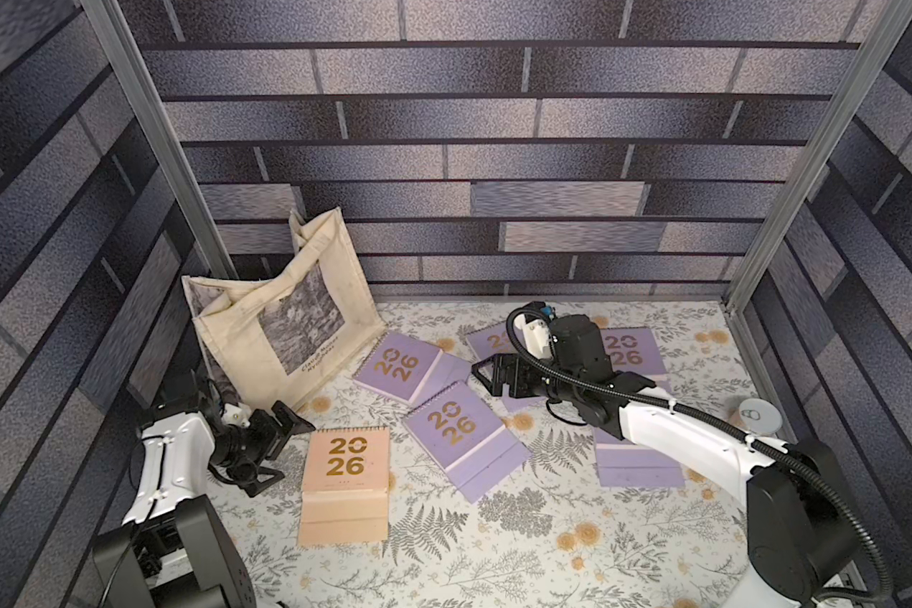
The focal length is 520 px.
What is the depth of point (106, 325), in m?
0.815
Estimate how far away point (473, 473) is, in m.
0.951
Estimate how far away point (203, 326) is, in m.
0.811
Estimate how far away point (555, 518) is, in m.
0.906
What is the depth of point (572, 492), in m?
0.936
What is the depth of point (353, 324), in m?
1.111
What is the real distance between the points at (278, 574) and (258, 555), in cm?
5.1
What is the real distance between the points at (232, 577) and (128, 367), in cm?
57.5
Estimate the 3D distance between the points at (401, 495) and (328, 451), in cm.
16.0
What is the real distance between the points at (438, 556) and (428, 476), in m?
0.144
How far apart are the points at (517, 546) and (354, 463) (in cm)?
32.3
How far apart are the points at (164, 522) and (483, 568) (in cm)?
53.6
